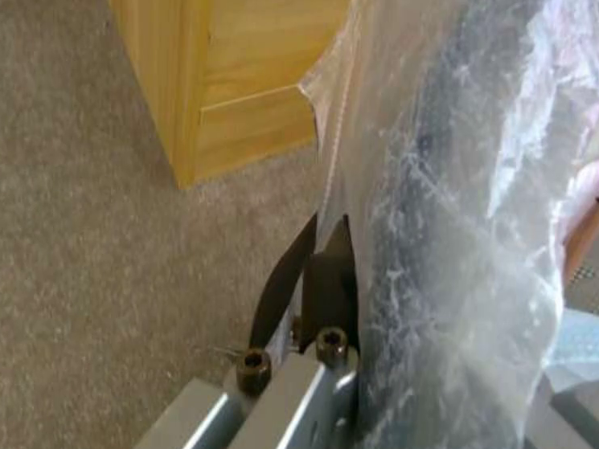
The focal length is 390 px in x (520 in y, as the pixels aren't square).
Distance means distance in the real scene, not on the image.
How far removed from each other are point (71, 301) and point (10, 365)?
0.193 ft

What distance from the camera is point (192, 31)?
1.175 ft

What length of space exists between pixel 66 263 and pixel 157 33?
0.193 meters

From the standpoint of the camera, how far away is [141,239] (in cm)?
41.4

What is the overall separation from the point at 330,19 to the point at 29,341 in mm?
428

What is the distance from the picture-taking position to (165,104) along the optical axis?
1.417ft

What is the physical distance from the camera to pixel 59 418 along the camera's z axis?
33.0cm

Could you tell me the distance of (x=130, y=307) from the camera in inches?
15.08

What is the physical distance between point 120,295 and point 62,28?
0.908 feet

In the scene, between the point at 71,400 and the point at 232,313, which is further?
the point at 232,313

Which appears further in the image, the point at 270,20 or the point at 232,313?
the point at 270,20

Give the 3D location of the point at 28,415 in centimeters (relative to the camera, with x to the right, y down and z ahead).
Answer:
(-22.1, 11.8, 32.4)

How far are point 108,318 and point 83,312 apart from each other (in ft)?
0.073

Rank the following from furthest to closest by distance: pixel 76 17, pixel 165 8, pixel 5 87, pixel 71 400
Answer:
pixel 76 17 → pixel 5 87 → pixel 165 8 → pixel 71 400

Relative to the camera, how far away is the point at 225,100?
0.410 metres

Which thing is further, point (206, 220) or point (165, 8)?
point (206, 220)

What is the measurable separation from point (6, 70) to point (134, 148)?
5.79 inches

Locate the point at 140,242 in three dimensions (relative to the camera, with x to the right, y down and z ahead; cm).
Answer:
(-16.4, 1.5, 41.2)

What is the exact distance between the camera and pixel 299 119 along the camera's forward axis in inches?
19.48

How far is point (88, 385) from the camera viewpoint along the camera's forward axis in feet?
1.135

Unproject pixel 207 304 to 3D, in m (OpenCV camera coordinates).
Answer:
(-0.094, 0.062, 0.406)

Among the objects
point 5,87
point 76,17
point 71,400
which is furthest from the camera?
point 76,17

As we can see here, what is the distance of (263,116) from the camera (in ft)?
1.489
